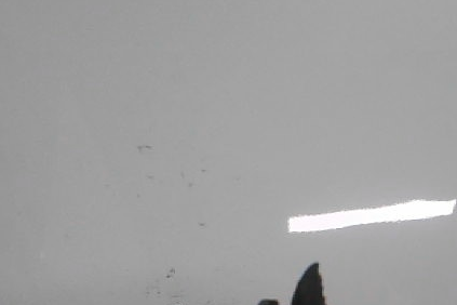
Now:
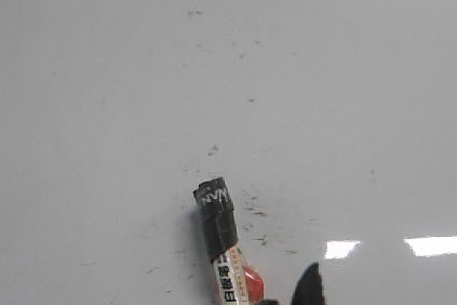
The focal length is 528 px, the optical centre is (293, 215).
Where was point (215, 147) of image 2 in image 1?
[172, 270]
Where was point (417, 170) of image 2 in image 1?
[350, 276]
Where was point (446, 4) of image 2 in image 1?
[368, 126]
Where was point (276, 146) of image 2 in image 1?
[226, 264]
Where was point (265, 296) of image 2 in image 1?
out of view
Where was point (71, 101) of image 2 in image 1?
[37, 237]
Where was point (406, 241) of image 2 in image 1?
out of view
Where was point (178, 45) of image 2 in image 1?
[132, 179]
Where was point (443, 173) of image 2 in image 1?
[372, 277]
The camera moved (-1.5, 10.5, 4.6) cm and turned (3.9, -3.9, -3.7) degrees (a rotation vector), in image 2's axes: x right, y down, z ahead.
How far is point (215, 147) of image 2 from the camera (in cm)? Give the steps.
Same point in image 1: (172, 270)
Lens distortion: small
Corrected for the turn = (172, 270) rotated by (-3.9, 3.9, 3.7) degrees = (204, 299)
Parallax in y = 299 - 147 = 152 px
Pixels from centre = 299 - 215 = 84 px
Depth = (focal length · move down - pixels from centre · move ahead) / parallax = (528 · 10.5 - 84 · 4.6) / 152 = (5544 - 386.4) / 152 = 5157.6 / 152 = 33.9 cm
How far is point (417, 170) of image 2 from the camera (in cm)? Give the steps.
Same point in image 1: (350, 276)
Lens distortion: small
Corrected for the turn = (350, 276) rotated by (-3.9, 3.9, 3.7) degrees = (382, 318)
Parallax in y = 318 - 170 = 148 px
Pixels from centre = 318 - 215 = 103 px
Depth = (focal length · move down - pixels from centre · move ahead) / parallax = (528 · 10.5 - 103 · 4.6) / 148 = (5544 - 473.8) / 148 = 5070.2 / 148 = 34.3 cm
